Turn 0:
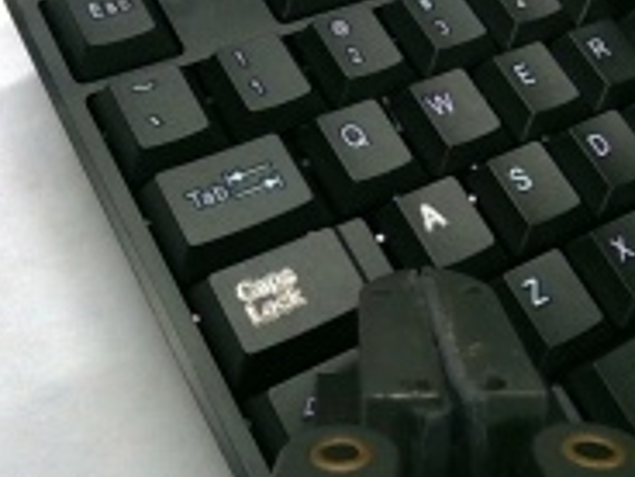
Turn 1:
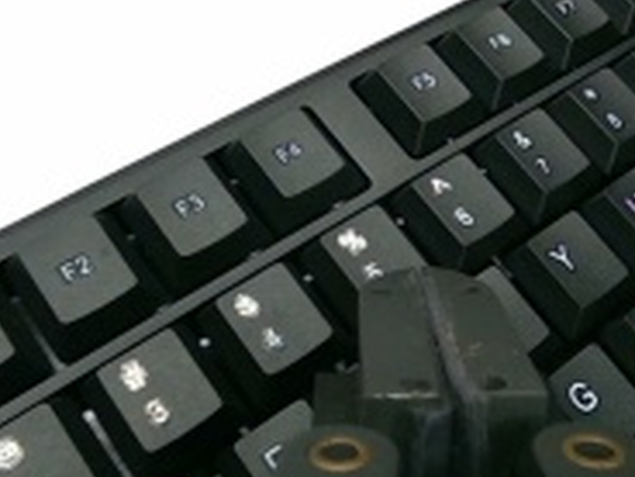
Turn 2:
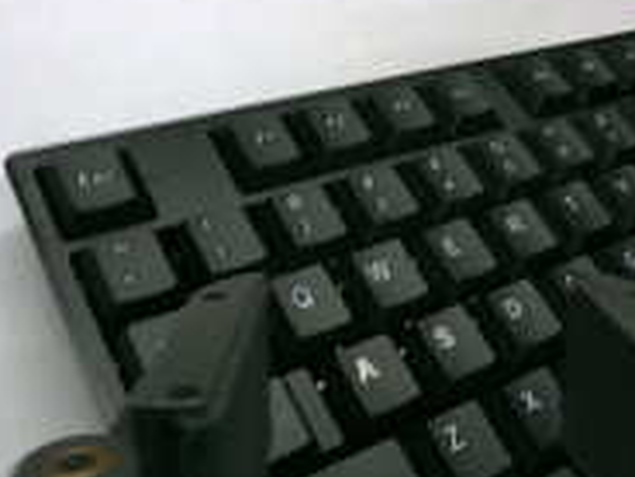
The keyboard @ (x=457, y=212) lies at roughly 174 mm from the camera.
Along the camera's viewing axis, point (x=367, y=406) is 137 mm out.
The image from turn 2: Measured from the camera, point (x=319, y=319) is 145 mm away.
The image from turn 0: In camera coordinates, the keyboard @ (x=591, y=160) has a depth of 133 mm.
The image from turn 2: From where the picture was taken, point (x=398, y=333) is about 152 mm away.
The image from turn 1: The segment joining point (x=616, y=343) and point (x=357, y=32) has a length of 91 mm.
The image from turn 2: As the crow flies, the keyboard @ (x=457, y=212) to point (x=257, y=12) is 101 mm.
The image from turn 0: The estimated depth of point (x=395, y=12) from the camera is 145 mm.
